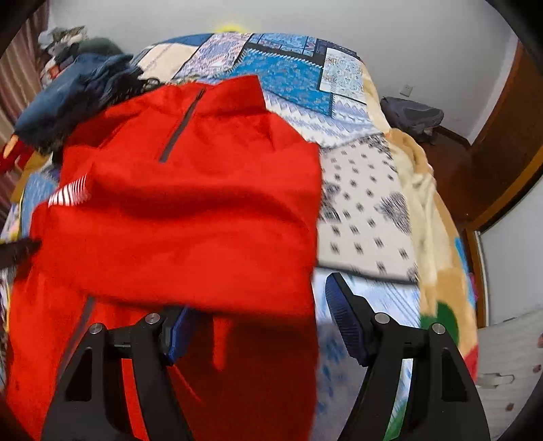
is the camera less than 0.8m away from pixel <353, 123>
yes
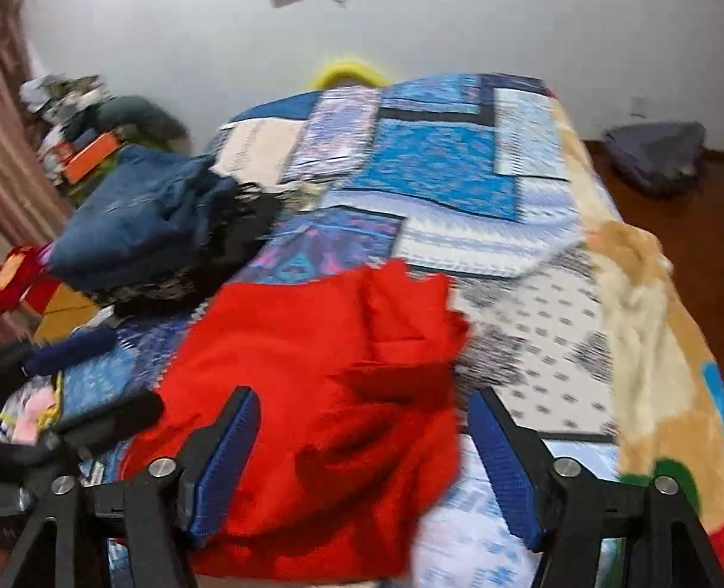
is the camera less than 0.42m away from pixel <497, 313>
yes
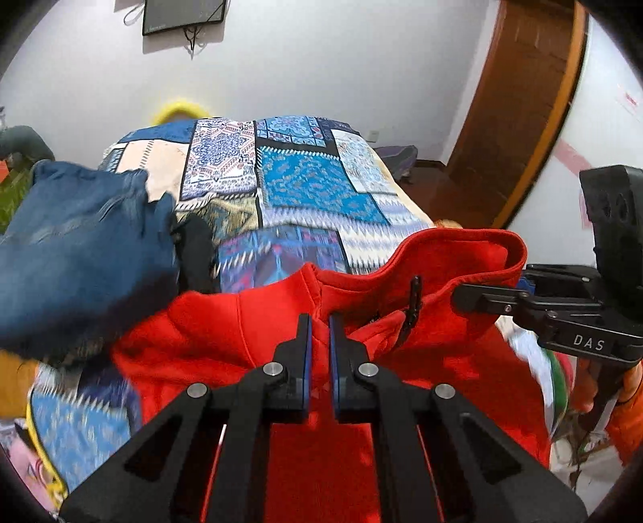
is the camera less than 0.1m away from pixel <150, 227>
no
